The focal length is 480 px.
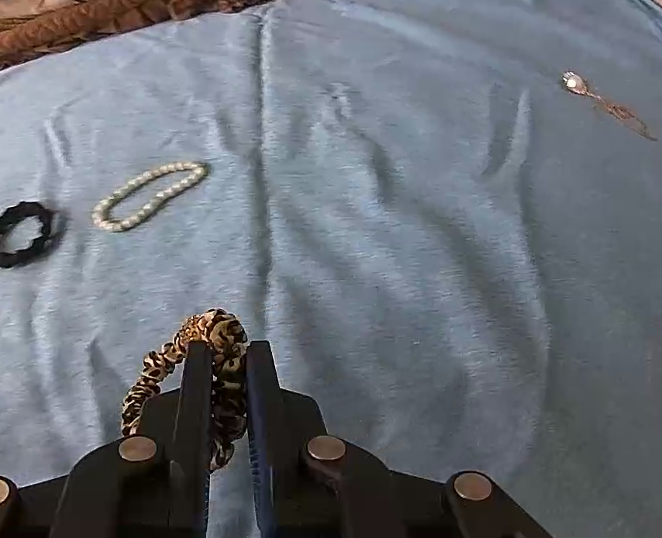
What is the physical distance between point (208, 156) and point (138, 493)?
0.854 ft

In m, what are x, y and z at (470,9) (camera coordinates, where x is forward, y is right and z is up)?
(0.389, 0.144, 0.235)

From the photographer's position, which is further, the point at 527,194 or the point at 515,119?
the point at 515,119

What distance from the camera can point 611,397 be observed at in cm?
18.7

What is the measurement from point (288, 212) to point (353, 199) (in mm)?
37

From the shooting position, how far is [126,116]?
329 millimetres

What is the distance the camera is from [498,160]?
0.274 metres

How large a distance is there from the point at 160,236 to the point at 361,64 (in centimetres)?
20.3

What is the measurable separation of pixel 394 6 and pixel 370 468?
43.5cm

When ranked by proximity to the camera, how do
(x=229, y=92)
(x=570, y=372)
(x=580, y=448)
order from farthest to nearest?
(x=229, y=92), (x=570, y=372), (x=580, y=448)

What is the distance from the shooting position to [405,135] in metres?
0.294

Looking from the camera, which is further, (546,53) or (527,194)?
(546,53)

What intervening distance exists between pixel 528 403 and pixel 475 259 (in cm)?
7.8

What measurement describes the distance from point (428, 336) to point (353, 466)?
148 mm

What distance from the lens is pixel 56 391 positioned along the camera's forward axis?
0.671 feet

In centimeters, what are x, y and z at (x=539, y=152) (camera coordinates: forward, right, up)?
(27.6, 13.6, 6.9)

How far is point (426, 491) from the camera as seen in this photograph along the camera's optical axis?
0.074 m

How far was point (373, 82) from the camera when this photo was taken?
0.330 m

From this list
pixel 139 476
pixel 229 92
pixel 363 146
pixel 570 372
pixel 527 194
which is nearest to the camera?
pixel 139 476

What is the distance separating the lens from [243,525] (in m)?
0.169

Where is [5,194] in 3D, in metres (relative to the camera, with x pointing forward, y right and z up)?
(0.290, -0.239, 0.053)

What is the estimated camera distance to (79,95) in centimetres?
35.7

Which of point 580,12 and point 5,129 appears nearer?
point 5,129
